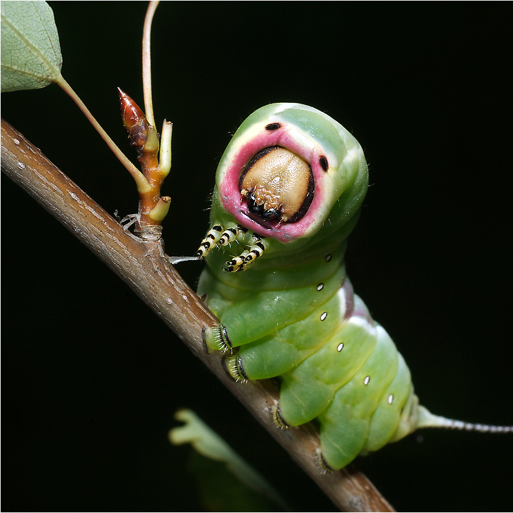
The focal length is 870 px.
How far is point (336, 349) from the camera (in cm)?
8.0
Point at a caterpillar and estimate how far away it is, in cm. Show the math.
Position in the image: (305, 284)
Endpoints: (250, 116), (356, 455)
Size in the image = sqrt((356 - 250)^2 + (455 - 116)^2) = 355 px
Actual size: about 3.1 cm
Distance = focal length * actual size / size in the image = 870 * 3.1 / 355 = 7.6 cm
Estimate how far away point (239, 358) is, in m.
0.08
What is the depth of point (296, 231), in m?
0.07
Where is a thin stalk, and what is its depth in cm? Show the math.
Position in the image: (105, 137)
Endpoints: (59, 75), (148, 190)
Size in the image = sqrt((148 - 59)^2 + (190 - 75)^2) = 145 px
Actual size: about 1.1 cm
Distance = focal length * actual size / size in the image = 870 * 1.1 / 145 = 6.6 cm
